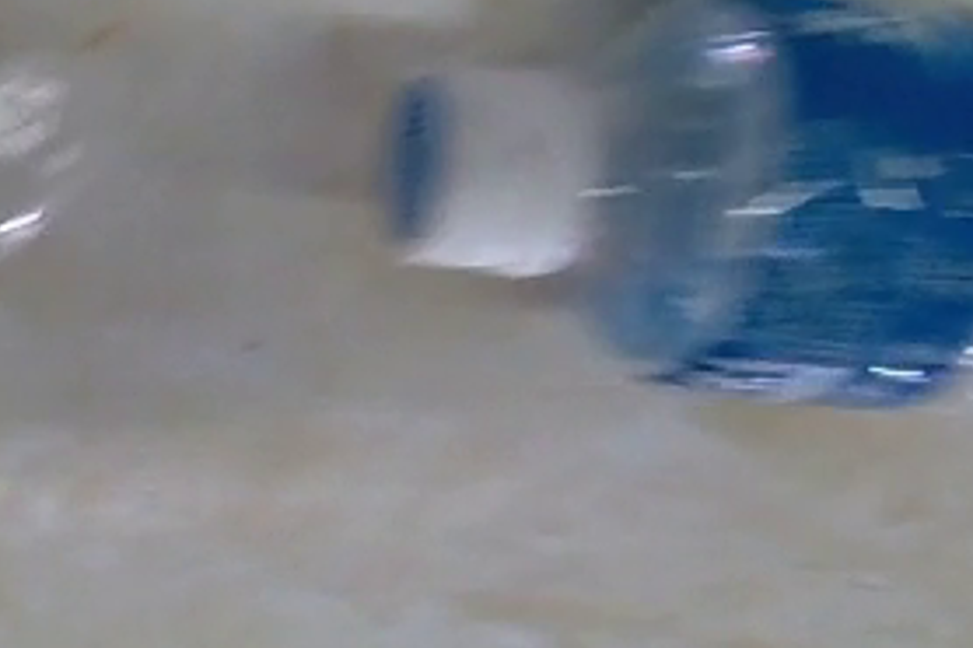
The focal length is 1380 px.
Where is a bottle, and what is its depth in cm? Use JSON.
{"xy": [806, 197], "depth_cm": 19.0}
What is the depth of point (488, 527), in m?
0.27
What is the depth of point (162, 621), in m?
0.26
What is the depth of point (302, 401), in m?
0.25
